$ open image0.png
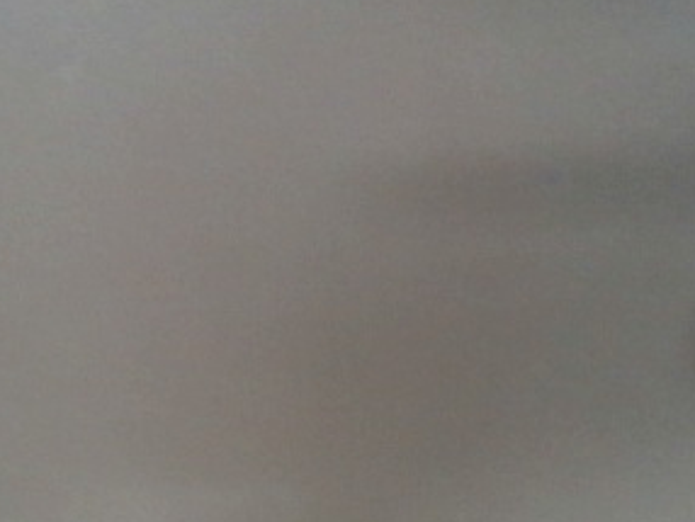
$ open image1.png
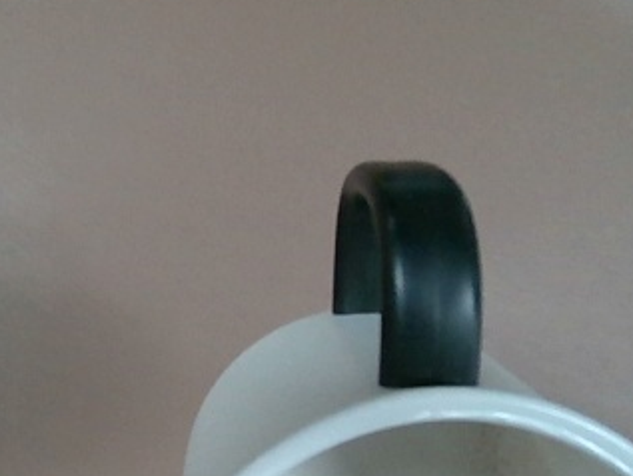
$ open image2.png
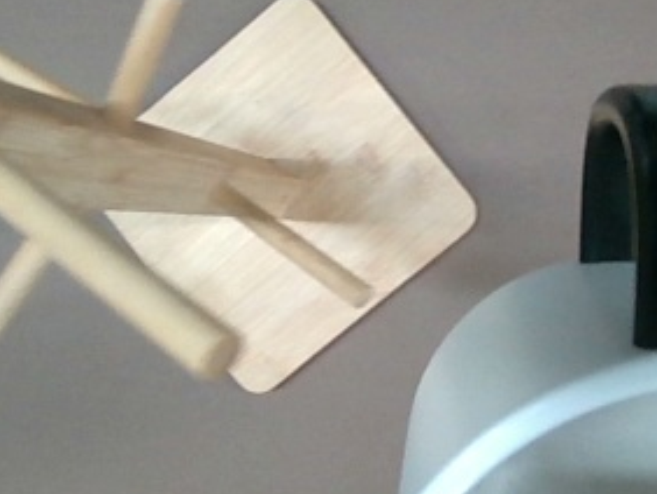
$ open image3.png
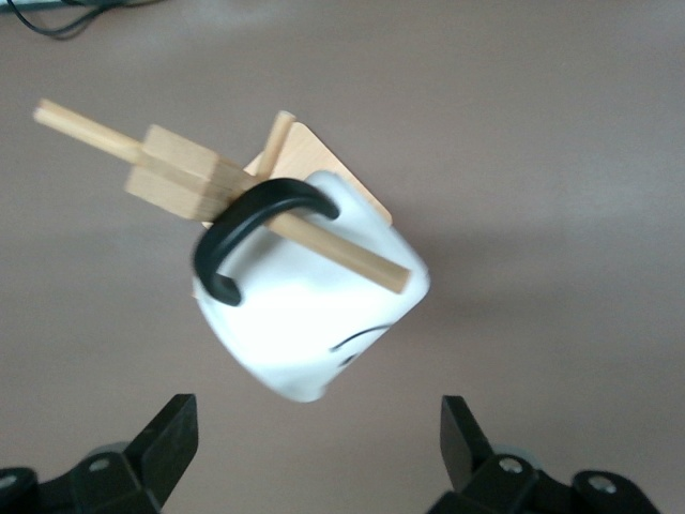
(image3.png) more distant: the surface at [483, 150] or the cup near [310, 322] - The surface at [483, 150].
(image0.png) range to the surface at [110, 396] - 555 mm.
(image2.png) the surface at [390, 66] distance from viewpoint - 491 mm.
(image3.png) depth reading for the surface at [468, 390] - 486 mm.
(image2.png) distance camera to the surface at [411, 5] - 488 mm.
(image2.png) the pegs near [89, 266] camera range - 184 mm.
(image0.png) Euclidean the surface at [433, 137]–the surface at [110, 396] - 242 mm.
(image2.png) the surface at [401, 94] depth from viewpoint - 490 mm.
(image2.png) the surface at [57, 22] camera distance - 529 mm.
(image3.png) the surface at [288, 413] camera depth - 490 mm.
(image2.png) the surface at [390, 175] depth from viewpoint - 483 mm.
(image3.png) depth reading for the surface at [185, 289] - 485 mm.
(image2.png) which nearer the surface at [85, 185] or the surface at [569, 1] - The surface at [85, 185].
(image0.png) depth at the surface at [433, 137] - 510 mm.
